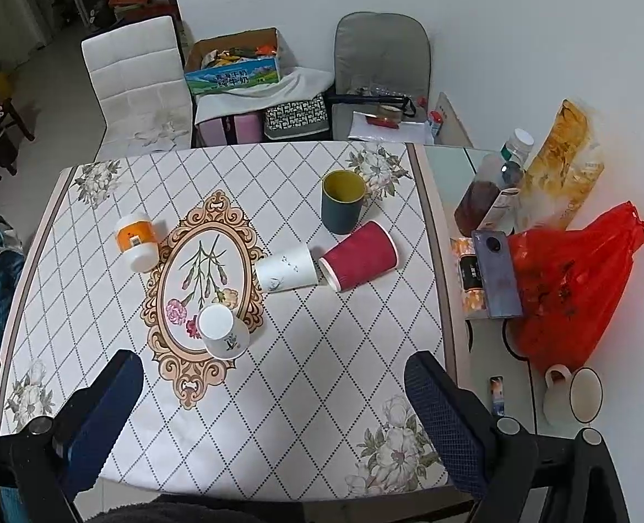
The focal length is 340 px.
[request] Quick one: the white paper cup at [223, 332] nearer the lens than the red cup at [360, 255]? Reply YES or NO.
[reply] YES.
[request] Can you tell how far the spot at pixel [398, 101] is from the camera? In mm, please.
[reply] 1216
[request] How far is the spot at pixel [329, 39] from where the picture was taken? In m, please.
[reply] 1.143
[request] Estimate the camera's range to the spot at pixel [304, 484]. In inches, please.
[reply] 16.4
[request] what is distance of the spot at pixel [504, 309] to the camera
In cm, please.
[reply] 49.4
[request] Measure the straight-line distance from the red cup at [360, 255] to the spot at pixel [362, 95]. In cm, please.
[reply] 97.9
